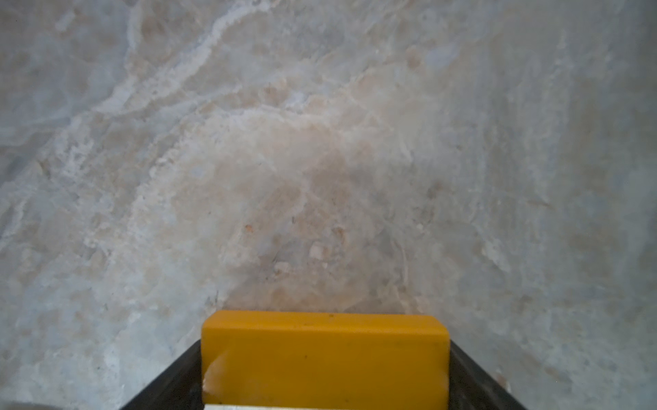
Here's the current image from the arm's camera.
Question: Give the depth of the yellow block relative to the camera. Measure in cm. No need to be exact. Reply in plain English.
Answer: The scene depth at the yellow block is 8 cm.

